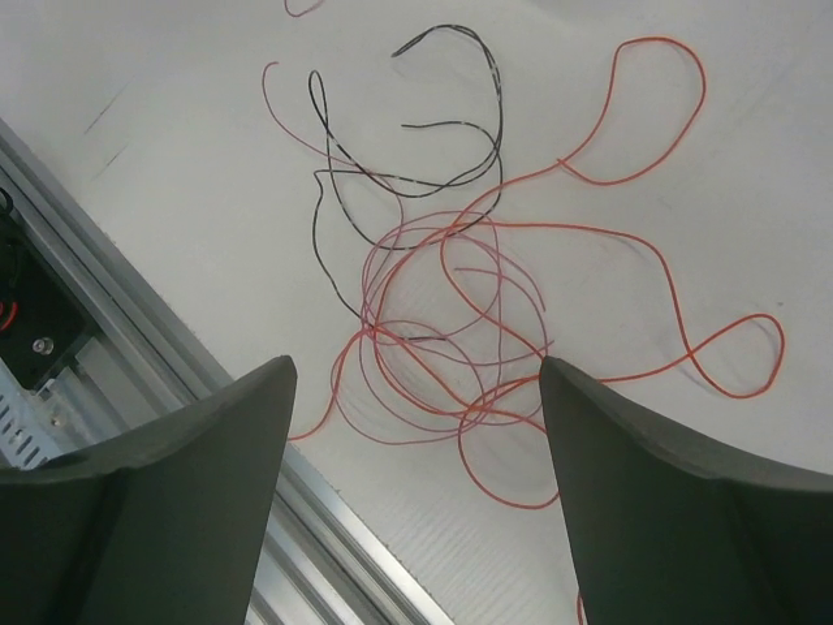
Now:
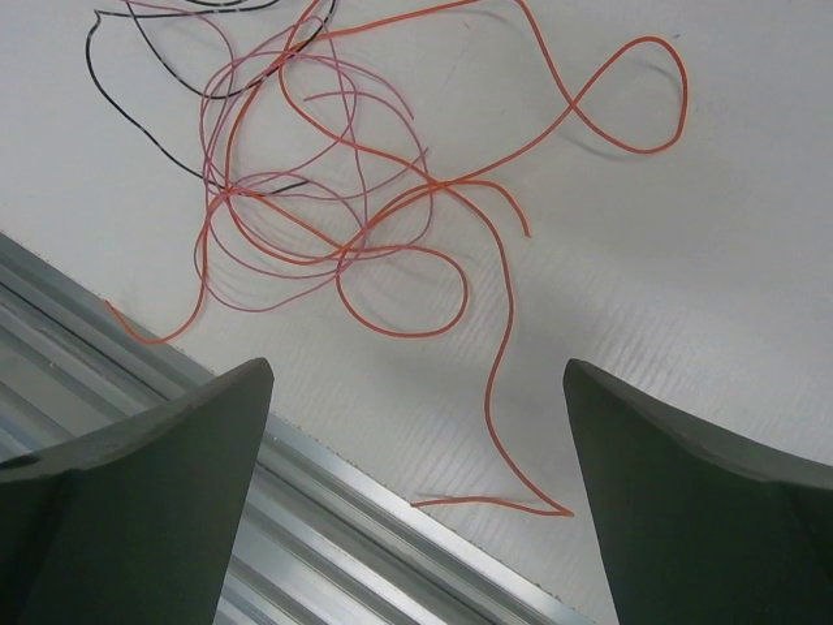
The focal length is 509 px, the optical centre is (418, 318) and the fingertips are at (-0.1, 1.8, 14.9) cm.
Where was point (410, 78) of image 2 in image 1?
[549, 277]
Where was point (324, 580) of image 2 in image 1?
out of view
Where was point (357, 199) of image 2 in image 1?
[485, 368]
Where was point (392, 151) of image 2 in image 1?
[522, 334]
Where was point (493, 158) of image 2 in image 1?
[612, 367]
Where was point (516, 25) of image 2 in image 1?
[648, 260]
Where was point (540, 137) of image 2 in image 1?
[660, 369]
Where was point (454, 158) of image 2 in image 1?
[574, 354]
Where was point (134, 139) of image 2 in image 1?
[305, 262]
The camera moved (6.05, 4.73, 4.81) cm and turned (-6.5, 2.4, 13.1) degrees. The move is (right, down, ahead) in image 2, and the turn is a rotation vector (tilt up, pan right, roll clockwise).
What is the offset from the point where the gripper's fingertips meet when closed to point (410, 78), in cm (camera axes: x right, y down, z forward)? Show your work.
In image 1: (549, 277)
Lens distortion: small
With the camera's turn undone = (549, 277) rotated by (6.5, -2.4, -13.1) degrees = (510, 193)
Disparity in y = 193 − 78 = 115 px
Pixels from centre = 193 − 318 = -125 px
Depth = (focal length × move down − pixels from centre × move ahead) / disparity = (509 × 4.73 − (-125) × 4.81) / 115 = (2407.57 − (-601.25)) / 115 = 3008.82 / 115 = 26.2 cm
Right of the camera = (x − centre x) × depth / focal length = (410 − 418) × 26.2 / 509 = -0.4 cm
Down from the camera = (y − centre y) × depth / focal length = (78 − 318) × 26.2 / 509 = -12.4 cm
From the fingertips = (right, down, depth) − fingertips = (-0.4, -12.4, 26.2) − (-0.1, 1.8, 14.9) = (-0.3, -14.2, 11.3) cm
Would the fingertips close on that exact spot? no
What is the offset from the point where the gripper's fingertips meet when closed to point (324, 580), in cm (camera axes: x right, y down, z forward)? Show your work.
In image 1: out of view, so can't triangulate
Depth by eye ≈ 26.4 cm
Right of the camera = (x − centre x) × depth / focal length = (324 − 418) × 26.4 / 509 = -4.9 cm
Down from the camera = (y − centre y) × depth / focal length = (580 − 318) × 26.4 / 509 = 13.6 cm
From the fingertips = (right, down, depth) − fingertips = (-4.9, 13.6, 26.4) − (-0.1, 1.8, 14.9) = (-4.8, 11.8, 11.5) cm
Would the fingertips close on that exact spot? no
